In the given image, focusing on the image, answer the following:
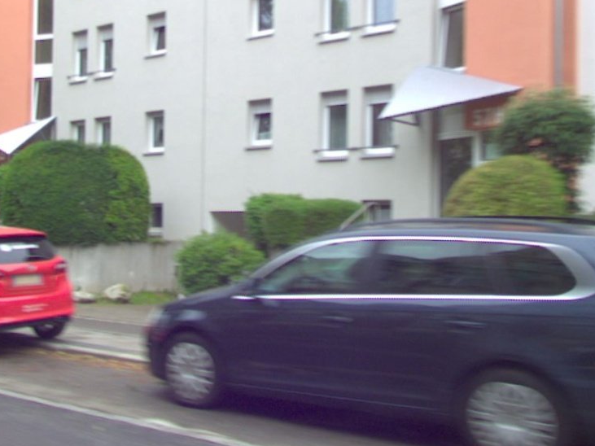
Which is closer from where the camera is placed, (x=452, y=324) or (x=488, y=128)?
(x=452, y=324)

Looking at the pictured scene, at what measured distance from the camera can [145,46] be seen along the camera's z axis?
72.8 ft

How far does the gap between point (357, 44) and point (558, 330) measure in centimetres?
1414

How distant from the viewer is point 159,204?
2172 cm

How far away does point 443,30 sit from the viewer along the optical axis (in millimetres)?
17592

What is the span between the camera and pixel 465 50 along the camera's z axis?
18829mm

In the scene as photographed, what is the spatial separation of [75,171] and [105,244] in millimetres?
1835

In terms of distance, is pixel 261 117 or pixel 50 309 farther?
pixel 261 117

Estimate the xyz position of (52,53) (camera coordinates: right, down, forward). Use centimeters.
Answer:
(-846, -570, 2717)

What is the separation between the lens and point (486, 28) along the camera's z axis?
16137 millimetres

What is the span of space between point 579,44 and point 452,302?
507 inches

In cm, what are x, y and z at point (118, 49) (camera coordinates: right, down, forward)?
(-516, -485, 2280)

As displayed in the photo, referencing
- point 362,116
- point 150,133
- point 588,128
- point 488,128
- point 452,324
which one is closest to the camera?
point 452,324

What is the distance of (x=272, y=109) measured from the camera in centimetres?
1959

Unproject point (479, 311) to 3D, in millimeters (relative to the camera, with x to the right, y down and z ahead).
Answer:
(1094, 521, 5138)

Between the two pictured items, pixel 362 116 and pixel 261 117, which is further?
pixel 261 117

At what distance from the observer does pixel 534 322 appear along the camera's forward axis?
4964 mm

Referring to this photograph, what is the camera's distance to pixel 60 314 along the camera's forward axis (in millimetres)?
9428

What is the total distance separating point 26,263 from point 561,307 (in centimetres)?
626

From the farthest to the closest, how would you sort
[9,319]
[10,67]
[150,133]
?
1. [10,67]
2. [150,133]
3. [9,319]

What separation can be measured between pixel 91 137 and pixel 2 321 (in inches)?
604

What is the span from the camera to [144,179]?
1995cm

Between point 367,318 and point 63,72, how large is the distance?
20.8 meters
